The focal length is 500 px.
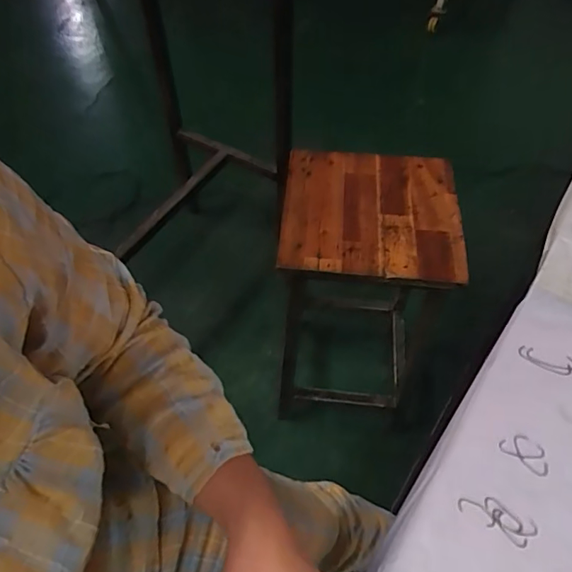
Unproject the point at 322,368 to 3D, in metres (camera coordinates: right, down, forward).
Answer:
(0.101, 0.228, 1.388)

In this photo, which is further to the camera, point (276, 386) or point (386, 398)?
point (276, 386)

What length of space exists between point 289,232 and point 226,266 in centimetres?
83.8

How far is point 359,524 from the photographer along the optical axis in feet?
2.551

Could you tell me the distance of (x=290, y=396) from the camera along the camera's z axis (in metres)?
1.119

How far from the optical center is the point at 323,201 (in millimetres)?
881

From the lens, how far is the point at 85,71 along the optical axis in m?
2.296

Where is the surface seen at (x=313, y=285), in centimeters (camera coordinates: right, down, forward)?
(7.6, -0.1, 135.8)

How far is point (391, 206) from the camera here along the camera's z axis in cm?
87.7

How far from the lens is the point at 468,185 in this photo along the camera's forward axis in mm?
1674

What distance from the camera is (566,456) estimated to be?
0.458 metres

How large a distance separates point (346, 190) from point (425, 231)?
15.6 centimetres

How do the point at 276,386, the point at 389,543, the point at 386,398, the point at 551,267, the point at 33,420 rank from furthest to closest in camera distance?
the point at 276,386 → the point at 386,398 → the point at 551,267 → the point at 389,543 → the point at 33,420

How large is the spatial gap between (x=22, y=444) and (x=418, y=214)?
74.1 cm

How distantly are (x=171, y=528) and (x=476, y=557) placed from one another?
0.268 metres

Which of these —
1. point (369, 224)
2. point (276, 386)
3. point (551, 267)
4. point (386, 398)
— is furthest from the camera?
point (276, 386)

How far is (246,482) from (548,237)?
506 millimetres

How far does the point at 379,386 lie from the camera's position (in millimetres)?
1364

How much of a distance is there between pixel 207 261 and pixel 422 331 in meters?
0.727

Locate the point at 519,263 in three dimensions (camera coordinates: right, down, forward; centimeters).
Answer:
(66.8, -6.4, 143.9)

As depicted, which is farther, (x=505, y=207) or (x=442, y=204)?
(x=505, y=207)

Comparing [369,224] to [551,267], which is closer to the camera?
[551,267]

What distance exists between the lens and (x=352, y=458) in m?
1.186
